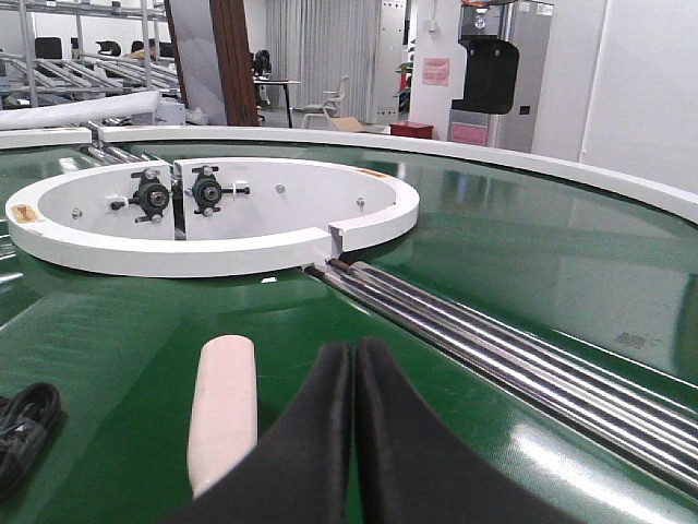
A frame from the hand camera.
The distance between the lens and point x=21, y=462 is 34.0 centimetres.
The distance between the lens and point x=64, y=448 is 36.9 centimetres.
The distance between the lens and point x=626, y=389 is 46.5 centimetres.
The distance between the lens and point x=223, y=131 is 168.8 centimetres.
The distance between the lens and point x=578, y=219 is 97.4 centimetres.
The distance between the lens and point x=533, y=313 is 60.1 centimetres.
